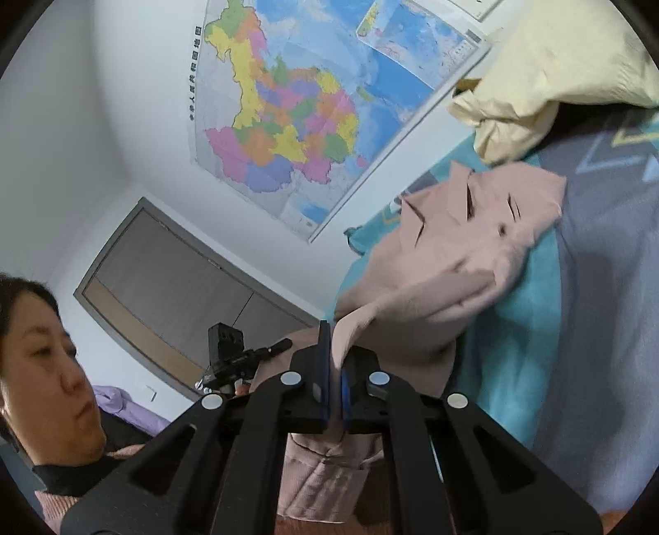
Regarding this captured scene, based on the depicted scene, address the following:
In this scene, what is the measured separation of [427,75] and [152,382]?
2.08 metres

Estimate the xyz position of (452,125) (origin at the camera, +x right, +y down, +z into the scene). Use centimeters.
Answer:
(25.0, -30.1, 41.6)

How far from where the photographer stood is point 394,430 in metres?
0.06

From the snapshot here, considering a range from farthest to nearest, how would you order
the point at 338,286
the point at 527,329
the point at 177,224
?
the point at 177,224, the point at 338,286, the point at 527,329

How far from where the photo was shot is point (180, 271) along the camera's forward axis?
1.58 m

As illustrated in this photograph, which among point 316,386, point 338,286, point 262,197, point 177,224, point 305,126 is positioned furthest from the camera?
point 177,224

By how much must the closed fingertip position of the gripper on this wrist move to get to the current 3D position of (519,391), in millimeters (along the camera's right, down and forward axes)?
(139, 52, 5)

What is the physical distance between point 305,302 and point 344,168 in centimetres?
115.4

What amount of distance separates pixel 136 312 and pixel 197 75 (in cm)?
157.9

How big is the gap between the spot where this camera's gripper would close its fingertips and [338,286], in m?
1.15

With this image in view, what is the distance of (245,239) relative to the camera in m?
1.36

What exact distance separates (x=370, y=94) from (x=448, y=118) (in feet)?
0.57

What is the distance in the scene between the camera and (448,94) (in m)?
0.36

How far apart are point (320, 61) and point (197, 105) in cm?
50.9

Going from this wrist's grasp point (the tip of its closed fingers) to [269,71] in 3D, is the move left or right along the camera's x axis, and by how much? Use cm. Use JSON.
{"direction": "left", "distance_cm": 15.0}

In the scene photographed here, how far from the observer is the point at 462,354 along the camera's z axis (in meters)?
0.22

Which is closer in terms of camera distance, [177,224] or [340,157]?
[340,157]

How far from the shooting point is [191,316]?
4.987ft

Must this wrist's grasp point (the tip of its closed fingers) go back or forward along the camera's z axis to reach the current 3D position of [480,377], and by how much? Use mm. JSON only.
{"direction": "forward", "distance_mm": 49}

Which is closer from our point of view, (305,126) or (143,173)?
(305,126)

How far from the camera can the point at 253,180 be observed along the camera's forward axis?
0.89 m

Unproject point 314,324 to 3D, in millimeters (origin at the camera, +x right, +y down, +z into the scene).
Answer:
(-102, 350, 1684)

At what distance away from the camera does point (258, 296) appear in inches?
65.99

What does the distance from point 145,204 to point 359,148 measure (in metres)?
1.87

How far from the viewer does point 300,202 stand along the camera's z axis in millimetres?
875

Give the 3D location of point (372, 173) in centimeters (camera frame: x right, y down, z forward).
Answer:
(11.3, -25.9, 62.6)

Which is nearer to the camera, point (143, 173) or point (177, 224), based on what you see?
point (143, 173)
